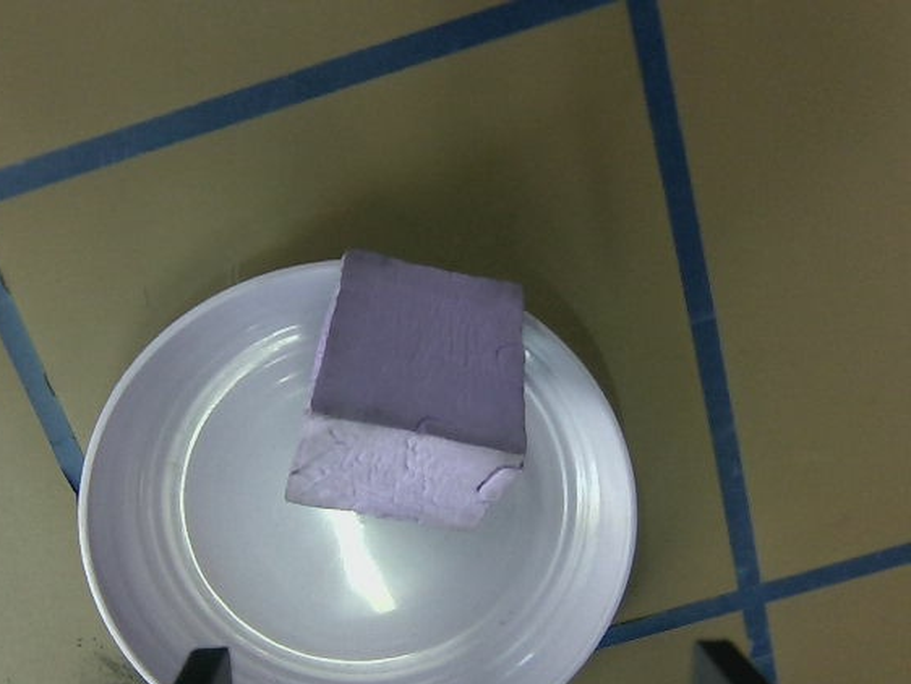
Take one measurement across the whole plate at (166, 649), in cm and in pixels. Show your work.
Actual size ~ 19.7 cm
Edge pixels: (88, 449), (620, 597)
Apparent size = sqrt((620 - 88)**2 + (597 - 449)**2) = 552 px
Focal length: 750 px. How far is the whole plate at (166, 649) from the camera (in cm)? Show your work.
Distance = focal length * actual size / apparent size = 750 * 19.7 / 552 = 26.8 cm
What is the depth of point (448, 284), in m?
0.224
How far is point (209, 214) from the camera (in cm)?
25.8
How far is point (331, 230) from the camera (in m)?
0.261
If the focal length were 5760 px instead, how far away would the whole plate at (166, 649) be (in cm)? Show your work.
Distance = focal length * actual size / apparent size = 5760 * 19.7 / 552 = 205.6 cm
